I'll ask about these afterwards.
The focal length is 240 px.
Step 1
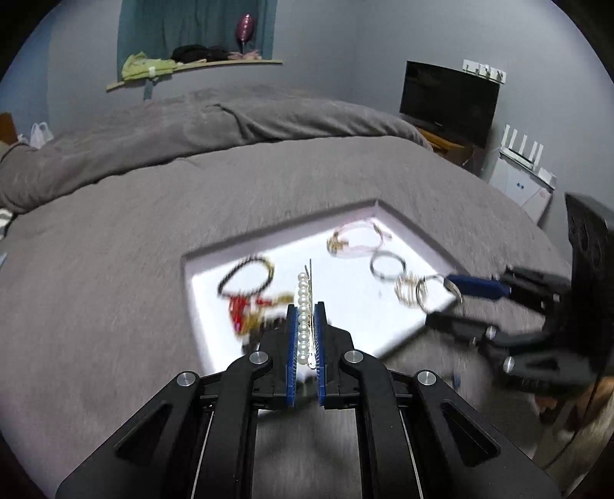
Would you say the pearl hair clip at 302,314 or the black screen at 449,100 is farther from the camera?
black screen
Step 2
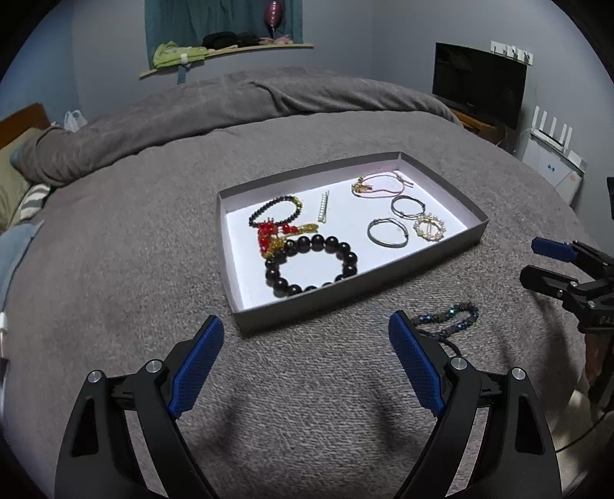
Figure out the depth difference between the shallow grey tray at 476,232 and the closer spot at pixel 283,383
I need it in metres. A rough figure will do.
0.07
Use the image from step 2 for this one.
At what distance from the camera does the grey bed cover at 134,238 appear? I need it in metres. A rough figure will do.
0.28
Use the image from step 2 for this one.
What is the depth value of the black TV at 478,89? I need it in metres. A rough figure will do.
0.90
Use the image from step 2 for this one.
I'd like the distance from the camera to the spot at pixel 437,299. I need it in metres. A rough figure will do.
0.19
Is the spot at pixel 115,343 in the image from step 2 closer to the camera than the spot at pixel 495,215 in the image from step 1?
yes
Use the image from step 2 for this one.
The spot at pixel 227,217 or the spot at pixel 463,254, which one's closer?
spot at pixel 463,254
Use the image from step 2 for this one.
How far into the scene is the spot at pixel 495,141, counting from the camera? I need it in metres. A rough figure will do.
0.99
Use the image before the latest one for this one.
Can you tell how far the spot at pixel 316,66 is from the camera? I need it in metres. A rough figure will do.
1.85
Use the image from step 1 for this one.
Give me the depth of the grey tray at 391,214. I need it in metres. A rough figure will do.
0.33
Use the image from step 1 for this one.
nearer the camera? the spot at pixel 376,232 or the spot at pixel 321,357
spot at pixel 321,357
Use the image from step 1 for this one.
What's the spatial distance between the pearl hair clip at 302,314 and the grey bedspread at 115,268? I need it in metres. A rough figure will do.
0.30
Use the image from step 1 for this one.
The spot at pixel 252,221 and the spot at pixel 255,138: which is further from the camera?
spot at pixel 255,138
